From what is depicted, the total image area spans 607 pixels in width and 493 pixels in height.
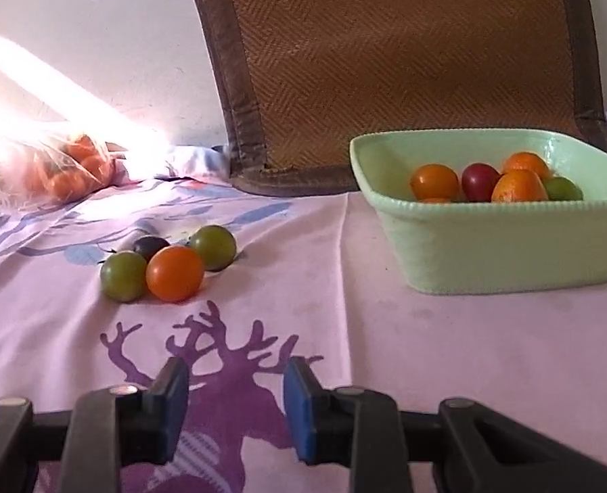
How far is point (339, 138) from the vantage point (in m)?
0.49

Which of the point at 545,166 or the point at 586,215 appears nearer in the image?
the point at 586,215

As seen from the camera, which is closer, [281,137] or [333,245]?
[333,245]

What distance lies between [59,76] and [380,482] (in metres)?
0.57

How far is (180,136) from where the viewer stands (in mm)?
524

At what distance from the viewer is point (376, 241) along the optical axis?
0.32 metres

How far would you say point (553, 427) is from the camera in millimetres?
164

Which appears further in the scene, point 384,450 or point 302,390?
point 302,390

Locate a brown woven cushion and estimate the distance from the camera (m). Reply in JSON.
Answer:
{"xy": [388, 13], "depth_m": 0.434}

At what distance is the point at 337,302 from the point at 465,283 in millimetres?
66

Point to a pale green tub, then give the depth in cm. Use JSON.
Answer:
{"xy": [516, 256], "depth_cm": 23.2}

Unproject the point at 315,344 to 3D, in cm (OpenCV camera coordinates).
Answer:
(0.6, 4.4, 22.4)

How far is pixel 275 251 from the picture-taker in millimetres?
311

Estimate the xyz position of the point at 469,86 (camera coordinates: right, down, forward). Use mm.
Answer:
(163, -153, 454)

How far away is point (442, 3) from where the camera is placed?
423 millimetres

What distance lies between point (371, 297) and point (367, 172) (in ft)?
0.38

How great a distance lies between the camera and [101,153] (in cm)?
50.5

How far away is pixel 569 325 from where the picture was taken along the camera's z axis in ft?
0.71

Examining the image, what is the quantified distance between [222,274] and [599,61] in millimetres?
428
